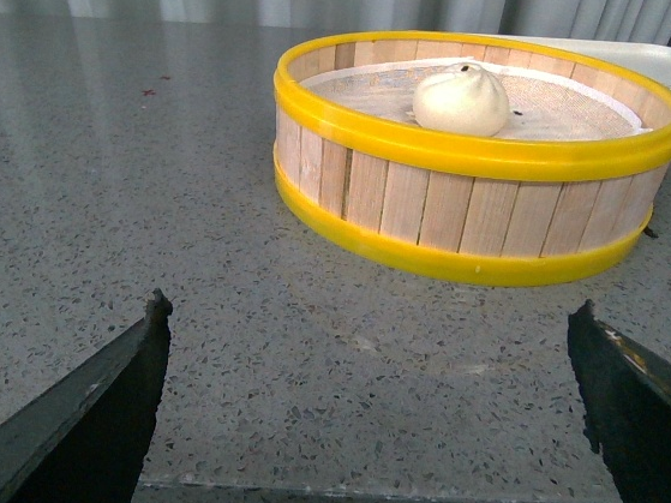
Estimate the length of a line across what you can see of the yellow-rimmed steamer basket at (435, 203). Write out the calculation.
Real size ≈ 18.4 cm
Edges: (277, 130), (658, 185)
Size in pixels = √((658 − 277)² + (185 − 130)²) = 385 px
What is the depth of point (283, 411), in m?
0.156
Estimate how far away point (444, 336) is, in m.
0.188
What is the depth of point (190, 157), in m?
0.317
